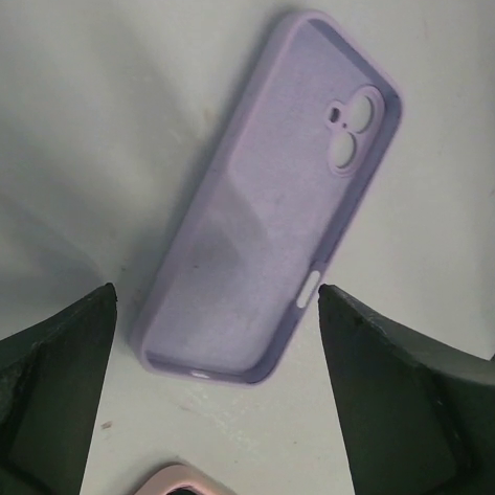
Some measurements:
What is the remaining forward travel for the fingers to reach the phone case at (275, 193), in centimetres? Answer in a sentence. The phone case at (275, 193) is 4.6 centimeters ahead.
Find the left/right offset of the phone case at (275, 193) relative to the tips of the gripper. [centimetres] Tell me briefly. Roughly 2.5 centimeters to the right.
